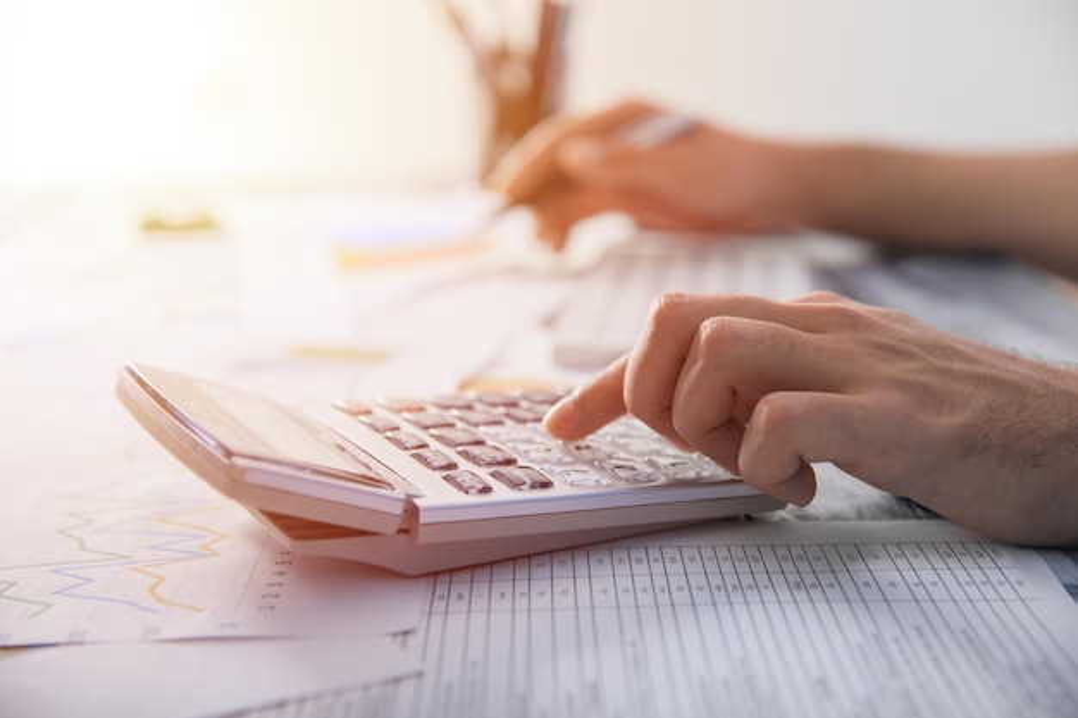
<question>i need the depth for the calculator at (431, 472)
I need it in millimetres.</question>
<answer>389 millimetres.</answer>
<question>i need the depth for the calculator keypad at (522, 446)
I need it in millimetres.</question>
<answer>411 millimetres.</answer>
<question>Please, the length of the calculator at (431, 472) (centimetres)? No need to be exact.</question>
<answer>15 centimetres.</answer>
